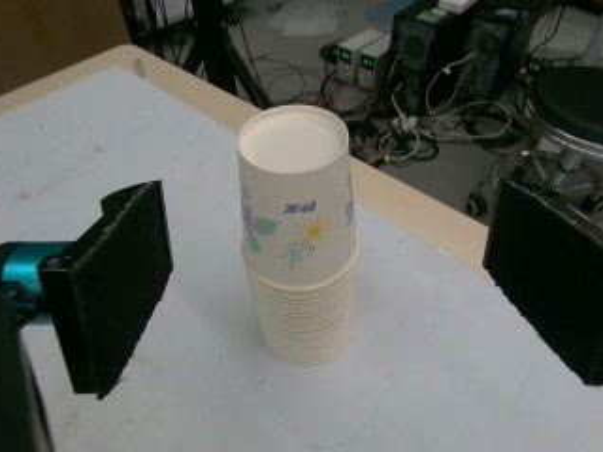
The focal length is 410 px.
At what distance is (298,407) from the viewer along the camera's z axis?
0.942ft

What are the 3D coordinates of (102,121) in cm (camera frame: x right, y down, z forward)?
(-25.9, -13.6, 52.7)

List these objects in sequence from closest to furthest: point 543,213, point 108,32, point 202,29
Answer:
point 543,213, point 202,29, point 108,32

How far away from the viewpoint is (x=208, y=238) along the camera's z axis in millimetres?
393

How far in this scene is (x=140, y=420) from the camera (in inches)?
11.15

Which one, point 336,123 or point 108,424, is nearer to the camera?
point 336,123

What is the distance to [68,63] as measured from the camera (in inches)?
70.13

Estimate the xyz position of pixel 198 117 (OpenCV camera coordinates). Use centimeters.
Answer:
(-13.3, -14.0, 52.8)

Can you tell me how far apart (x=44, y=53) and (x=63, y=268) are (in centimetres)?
207.8

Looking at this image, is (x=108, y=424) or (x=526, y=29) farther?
(x=526, y=29)

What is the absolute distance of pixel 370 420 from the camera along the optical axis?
28.0 cm

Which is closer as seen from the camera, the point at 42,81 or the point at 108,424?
the point at 108,424

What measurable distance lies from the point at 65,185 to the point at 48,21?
5.362ft

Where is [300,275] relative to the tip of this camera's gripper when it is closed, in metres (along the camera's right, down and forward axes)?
(-0.008, 0.021, 0.112)

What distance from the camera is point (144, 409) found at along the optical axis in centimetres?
28.8

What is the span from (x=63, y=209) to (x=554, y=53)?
2.177 m

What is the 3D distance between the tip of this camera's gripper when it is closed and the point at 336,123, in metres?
0.107

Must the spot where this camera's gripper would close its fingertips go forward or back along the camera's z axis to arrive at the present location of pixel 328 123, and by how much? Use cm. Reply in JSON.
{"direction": "forward", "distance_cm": 9.2}

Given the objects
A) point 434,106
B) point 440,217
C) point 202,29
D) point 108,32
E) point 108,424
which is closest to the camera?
point 108,424

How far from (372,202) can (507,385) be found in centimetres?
21.4

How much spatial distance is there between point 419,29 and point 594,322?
5.078 ft

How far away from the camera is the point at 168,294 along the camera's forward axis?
0.351 meters

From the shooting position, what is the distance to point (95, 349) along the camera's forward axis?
0.072m

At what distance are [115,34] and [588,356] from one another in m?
2.200

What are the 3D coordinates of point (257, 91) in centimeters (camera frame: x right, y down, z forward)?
(-16.2, -49.4, 149.6)

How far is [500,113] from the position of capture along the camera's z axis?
5.210 ft

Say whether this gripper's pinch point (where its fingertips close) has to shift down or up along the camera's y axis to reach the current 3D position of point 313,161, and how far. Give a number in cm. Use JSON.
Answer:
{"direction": "up", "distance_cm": 3.7}
